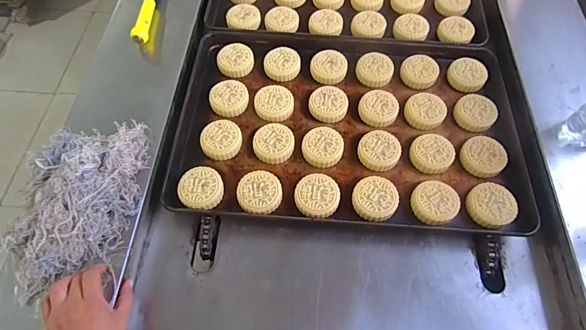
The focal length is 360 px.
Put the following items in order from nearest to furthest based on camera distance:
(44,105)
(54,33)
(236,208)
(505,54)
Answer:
(236,208)
(505,54)
(44,105)
(54,33)

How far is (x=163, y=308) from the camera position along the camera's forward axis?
0.544 m

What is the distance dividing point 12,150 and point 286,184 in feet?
5.292

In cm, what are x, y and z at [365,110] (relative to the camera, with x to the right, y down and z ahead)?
(13.4, -10.0, 67.7)

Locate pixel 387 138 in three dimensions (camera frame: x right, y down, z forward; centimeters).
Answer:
(16.6, -4.6, 63.9)

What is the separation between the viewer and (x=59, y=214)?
511 mm

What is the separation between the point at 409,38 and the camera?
0.768m

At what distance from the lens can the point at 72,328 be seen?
0.439 m

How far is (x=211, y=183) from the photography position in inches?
23.46

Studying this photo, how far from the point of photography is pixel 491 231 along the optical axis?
566 millimetres

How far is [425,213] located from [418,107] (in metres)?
0.207

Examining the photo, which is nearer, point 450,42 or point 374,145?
point 374,145

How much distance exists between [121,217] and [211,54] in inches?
14.83

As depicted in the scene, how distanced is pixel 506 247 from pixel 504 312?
102mm

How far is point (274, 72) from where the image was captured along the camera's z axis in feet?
2.370

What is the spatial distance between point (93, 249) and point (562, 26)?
97.0 cm

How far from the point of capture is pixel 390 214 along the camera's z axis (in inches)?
22.75

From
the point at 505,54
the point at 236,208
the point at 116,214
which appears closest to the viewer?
the point at 116,214

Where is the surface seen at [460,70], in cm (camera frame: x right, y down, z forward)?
(32.9, -18.6, 71.7)

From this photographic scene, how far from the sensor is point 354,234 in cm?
59.7

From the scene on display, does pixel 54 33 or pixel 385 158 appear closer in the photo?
pixel 385 158

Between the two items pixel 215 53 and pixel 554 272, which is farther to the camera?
pixel 215 53

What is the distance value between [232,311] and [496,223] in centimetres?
43.0
